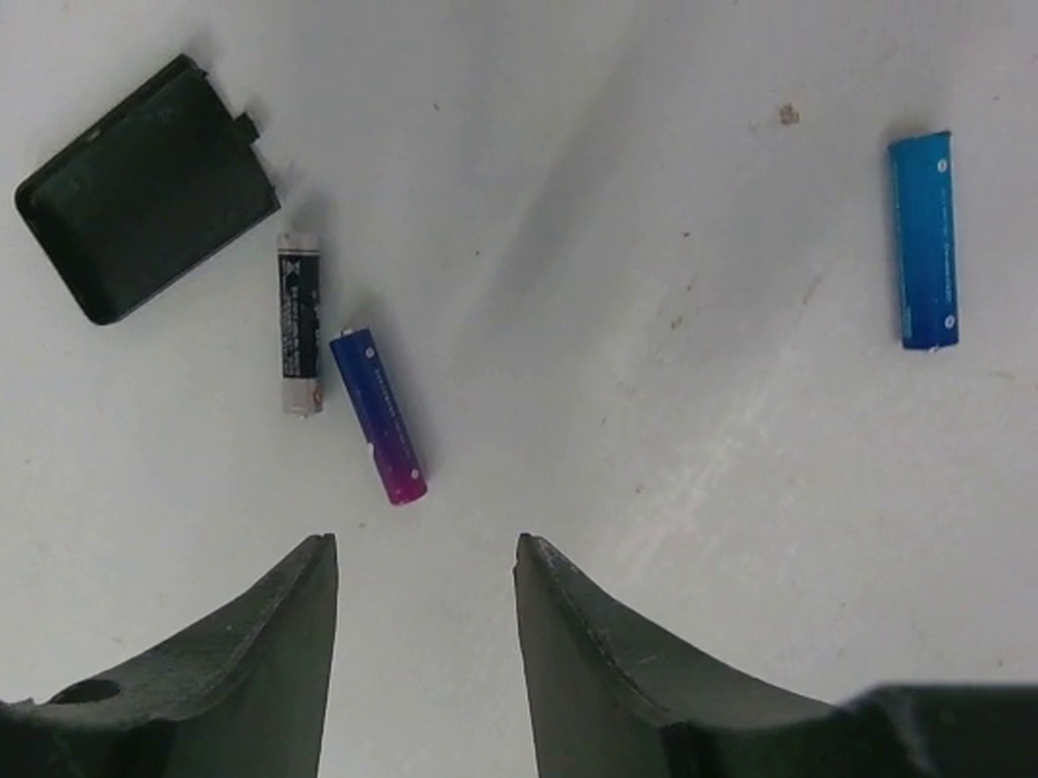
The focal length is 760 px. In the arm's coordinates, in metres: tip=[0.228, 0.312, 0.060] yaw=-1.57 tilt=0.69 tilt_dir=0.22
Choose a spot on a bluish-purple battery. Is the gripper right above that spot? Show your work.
Bluish-purple battery: pixel (378, 414)
Where the gripper would land: (457, 494)
Error right in the image: about -0.018 m
Error up in the image: about 0.021 m
Image right, in the arm's axes = (cos(yaw), sin(yaw)) = (cos(-1.57), sin(-1.57)) = (0.001, -1.000)
Image up, in the arm's axes = (-sin(yaw), cos(yaw)) = (1.000, 0.001)
Move = error right * image right + error up * image up = -0.018 * (0.001, -1.000) + 0.021 * (1.000, 0.001) = (0.021, 0.018) m
Goal = tip + move = (0.228, 0.312) + (0.021, 0.018) = (0.249, 0.330) m
Length of the move = sqrt(0.021^2 + 0.018^2) = 0.028 m
Lined up (within 0.02 m)? 0.028 >= 0.02, so no
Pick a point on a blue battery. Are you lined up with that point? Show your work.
Blue battery: pixel (923, 237)
Where the gripper would land: (457, 494)
Error right in the image: about 0.098 m
Error up in the image: about 0.060 m
Image right, in the arm's axes = (cos(yaw), sin(yaw)) = (cos(-1.57), sin(-1.57)) = (0.001, -1.000)
Image up, in the arm's axes = (-sin(yaw), cos(yaw)) = (1.000, 0.001)
Move = error right * image right + error up * image up = 0.098 * (0.001, -1.000) + 0.060 * (1.000, 0.001) = (0.060, -0.098) m
Goal = tip + move = (0.228, 0.312) + (0.060, -0.098) = (0.288, 0.214) m
Length of the move = sqrt(0.060^2 + (-0.098)^2) = 0.115 m
Lined up (within 0.02 m)? 0.115 >= 0.02, so no
